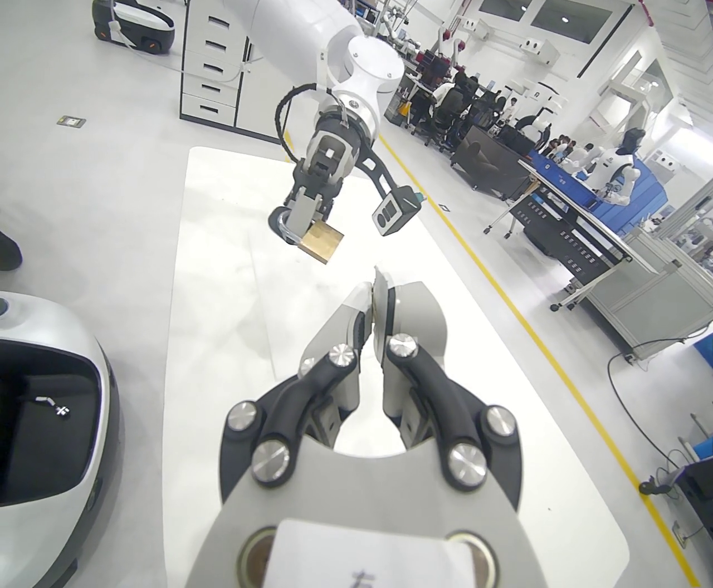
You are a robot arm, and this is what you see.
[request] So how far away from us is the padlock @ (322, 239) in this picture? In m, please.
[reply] 0.259 meters
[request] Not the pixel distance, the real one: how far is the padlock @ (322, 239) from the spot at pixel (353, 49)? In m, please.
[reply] 0.234 meters
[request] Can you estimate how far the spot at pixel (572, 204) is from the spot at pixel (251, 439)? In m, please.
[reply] 2.835 meters
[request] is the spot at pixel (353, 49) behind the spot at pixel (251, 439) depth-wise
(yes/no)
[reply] yes
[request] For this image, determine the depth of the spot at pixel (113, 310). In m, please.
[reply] 0.935 meters
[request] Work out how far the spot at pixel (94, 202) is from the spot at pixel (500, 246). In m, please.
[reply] 3.321 meters
